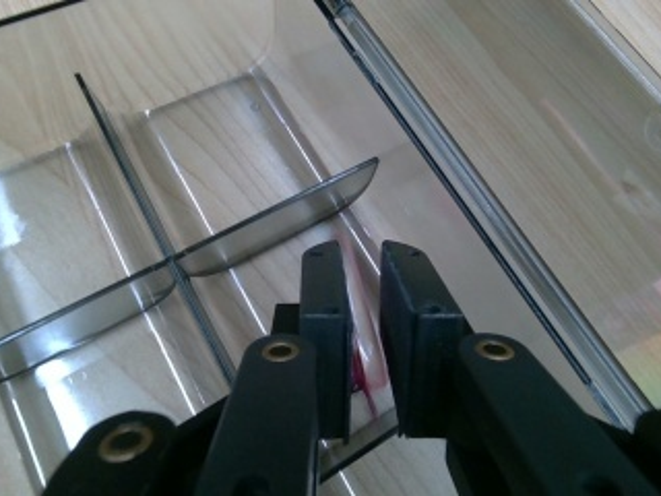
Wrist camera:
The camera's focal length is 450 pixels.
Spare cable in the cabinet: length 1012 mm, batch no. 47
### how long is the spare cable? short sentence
The spare cable is 1012 mm long.

### What is the Euclidean distance between the spot at pixel (34, 125) and the spot at pixel (100, 151), in inches? Answer in JSON.
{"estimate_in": 0.7}

### Which sits in front relative to the camera, the spot at pixel (226, 176) or the curved divider seen at (279, 218)? Answer in JSON.
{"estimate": "curved divider seen at (279, 218)"}

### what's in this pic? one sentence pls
A black two-jaw gripper is reaching into a clear plastic container with crossed smoky dividers, with something pinkish-red and see-through between the jaws.

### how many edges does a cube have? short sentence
A cube has 12 edges.

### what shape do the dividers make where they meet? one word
Cross

### Need depth of the spot at pixel (100, 151) from the camera. Give it in inches. Answer in JSON.
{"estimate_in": 5.5}

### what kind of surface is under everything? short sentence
It's a light surface with a wood-grain look.

### How far is the spot at pixel (145, 50) to the curved divider seen at (279, 218), in inches? Answer in JSON.
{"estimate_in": 2.6}

